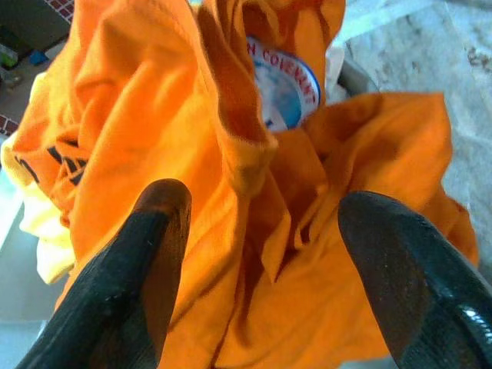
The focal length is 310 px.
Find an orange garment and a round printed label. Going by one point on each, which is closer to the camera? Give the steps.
Orange garment: pixel (146, 99), depth ≈ 15.4 cm
Round printed label: pixel (287, 84), depth ≈ 18.0 cm
Depths: 15.4 < 18.0
Closer to the camera: orange garment
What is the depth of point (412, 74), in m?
0.89
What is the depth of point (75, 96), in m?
0.18
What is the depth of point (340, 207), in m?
0.10
